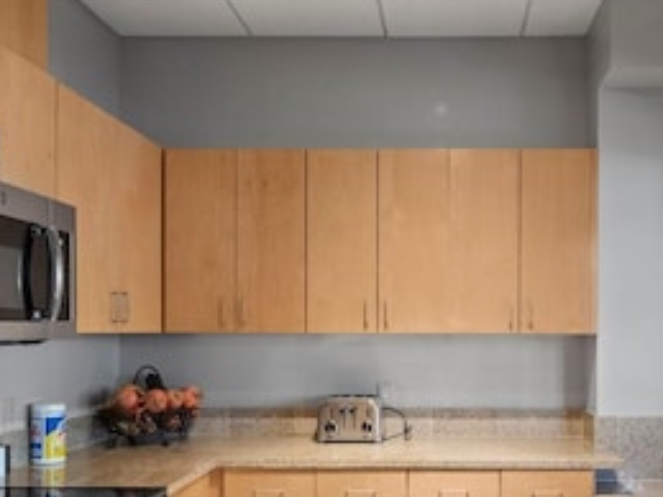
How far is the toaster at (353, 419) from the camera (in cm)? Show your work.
Opposite edges: (316, 419), (383, 419)
Physical size ≈ 28.6 cm
Apparent size = 383 - 316 = 67 px
Focal length ≈ 810 px
Depth = focal length × physical size / apparent size = 810 × 28.6 / 67 = 345.8 cm
